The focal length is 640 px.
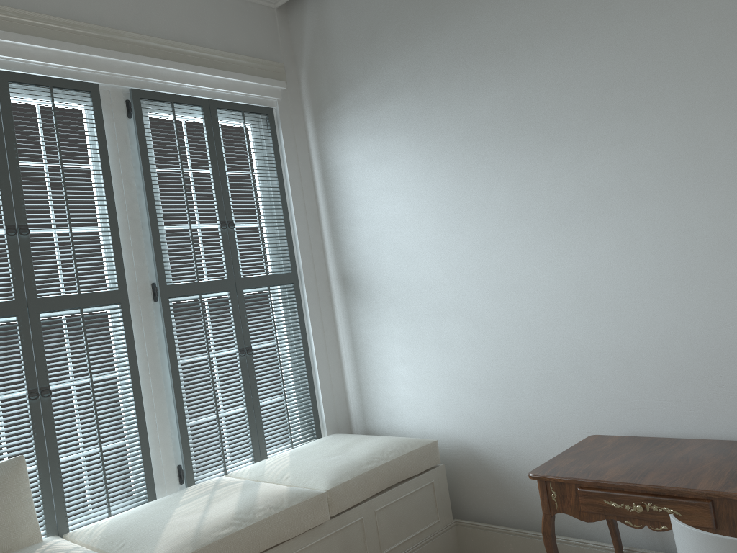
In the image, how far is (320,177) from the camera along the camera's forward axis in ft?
12.5

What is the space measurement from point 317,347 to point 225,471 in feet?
2.91

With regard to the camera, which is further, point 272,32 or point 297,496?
point 272,32

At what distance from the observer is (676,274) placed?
2.48 meters

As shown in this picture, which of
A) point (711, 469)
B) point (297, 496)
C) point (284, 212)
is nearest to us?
point (711, 469)

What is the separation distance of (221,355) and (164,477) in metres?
0.63

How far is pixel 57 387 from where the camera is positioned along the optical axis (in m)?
2.66

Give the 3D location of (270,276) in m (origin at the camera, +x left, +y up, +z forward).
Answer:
(0.54, 0.00, 3.52)

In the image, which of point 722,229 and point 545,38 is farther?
point 545,38

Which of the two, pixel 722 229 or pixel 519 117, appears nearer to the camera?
pixel 722 229

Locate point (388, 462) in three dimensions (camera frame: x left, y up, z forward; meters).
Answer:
(-0.09, -0.86, 2.93)

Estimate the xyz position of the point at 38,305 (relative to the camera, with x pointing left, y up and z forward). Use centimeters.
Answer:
(137, -12, 264)

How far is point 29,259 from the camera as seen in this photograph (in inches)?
104

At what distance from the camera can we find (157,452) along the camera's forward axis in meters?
2.99

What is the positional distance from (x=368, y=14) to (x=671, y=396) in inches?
95.3

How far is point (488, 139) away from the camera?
3.01 m

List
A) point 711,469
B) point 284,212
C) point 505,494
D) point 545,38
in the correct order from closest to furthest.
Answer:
point 711,469
point 545,38
point 505,494
point 284,212

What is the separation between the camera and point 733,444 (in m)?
2.26

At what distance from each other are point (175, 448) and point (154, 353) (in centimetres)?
47

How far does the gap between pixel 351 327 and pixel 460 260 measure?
878mm

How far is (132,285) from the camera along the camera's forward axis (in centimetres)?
301

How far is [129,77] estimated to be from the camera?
310cm

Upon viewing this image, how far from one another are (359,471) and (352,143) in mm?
1797
